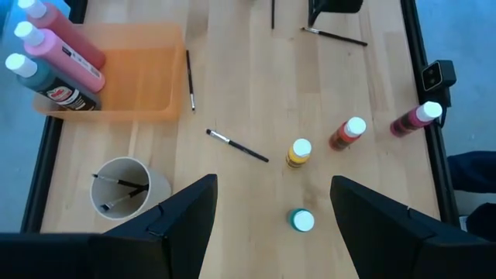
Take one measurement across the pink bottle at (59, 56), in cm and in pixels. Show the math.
Real size: about 4.2 cm
Endpoints: (54, 65), (67, 44)
Size in the image = sqrt((67 - 54)^2 + (65 - 44)^2) = 25 px
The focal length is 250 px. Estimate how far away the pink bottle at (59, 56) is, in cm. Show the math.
Depth = focal length * real size / size in the image = 250 * 4.2 / 25 = 42.0 cm
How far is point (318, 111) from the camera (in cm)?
48.8
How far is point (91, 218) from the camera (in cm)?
45.3
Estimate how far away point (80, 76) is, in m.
0.457
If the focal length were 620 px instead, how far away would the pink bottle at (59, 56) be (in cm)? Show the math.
Depth = focal length * real size / size in the image = 620 * 4.2 / 25 = 104.2 cm
